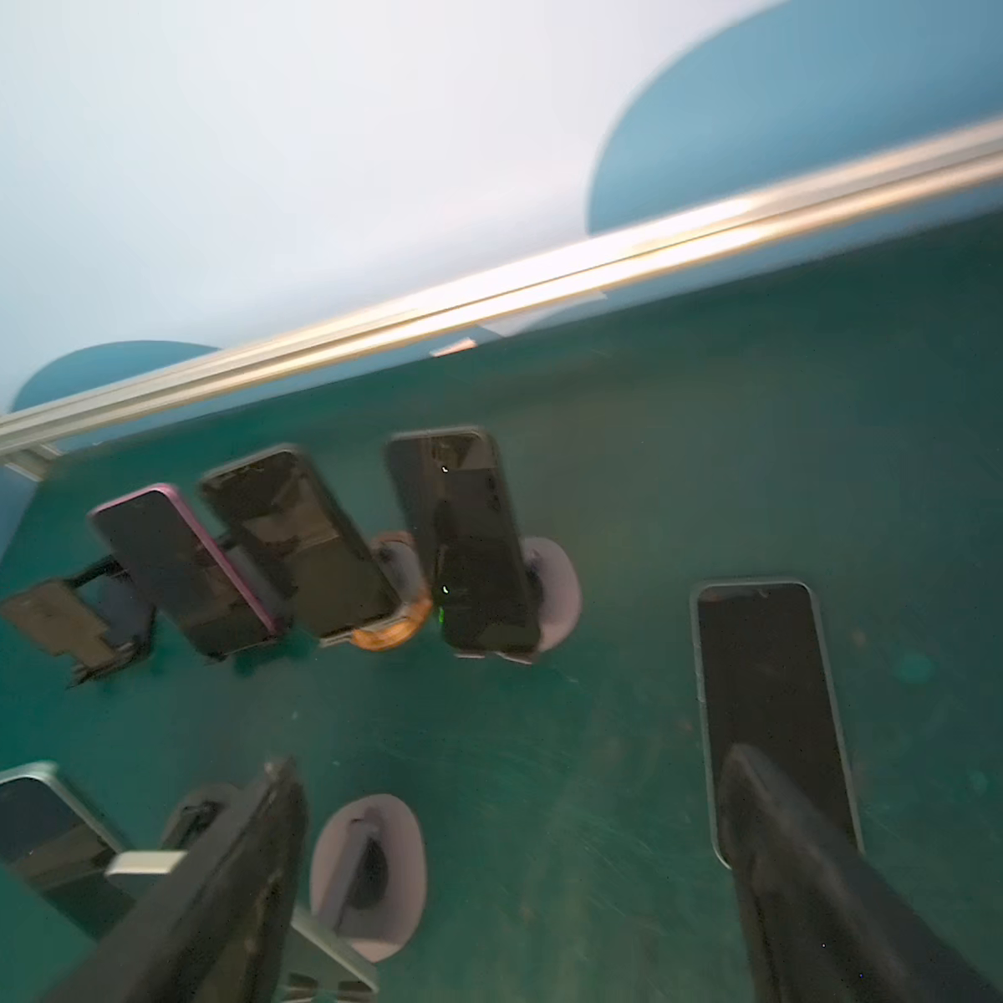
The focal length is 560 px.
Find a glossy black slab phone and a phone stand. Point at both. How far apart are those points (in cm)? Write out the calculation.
Glossy black slab phone: pixel (267, 492), depth ≈ 34.8 cm
Phone stand: pixel (384, 635), depth ≈ 43.6 cm
Offset across the image ≈ 12.1 cm
Depth offset = 43.6 − 34.8 = 8.8 cm
Total distance = √(offset across the image² + depth offset²) = √(12.1² + 8.8²) = 15.0 cm
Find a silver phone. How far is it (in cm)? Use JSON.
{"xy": [22, 812], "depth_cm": 30.0}
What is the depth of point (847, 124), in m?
0.418
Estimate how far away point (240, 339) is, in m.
0.599
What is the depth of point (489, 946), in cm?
32.1
